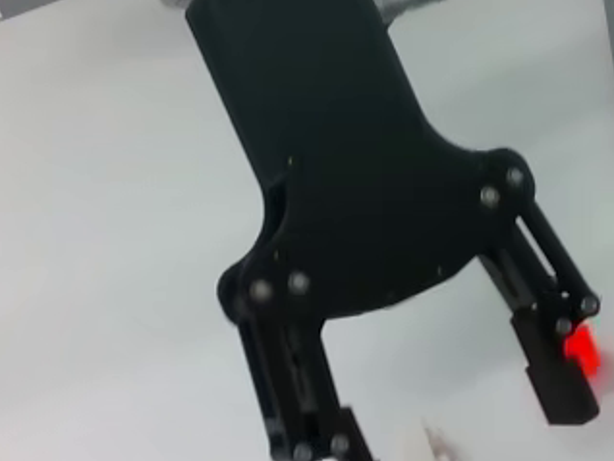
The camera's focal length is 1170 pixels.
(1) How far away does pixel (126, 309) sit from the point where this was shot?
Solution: 53.8 centimeters
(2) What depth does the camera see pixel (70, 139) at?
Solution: 66.1 centimeters
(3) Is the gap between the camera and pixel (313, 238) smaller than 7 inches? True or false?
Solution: false
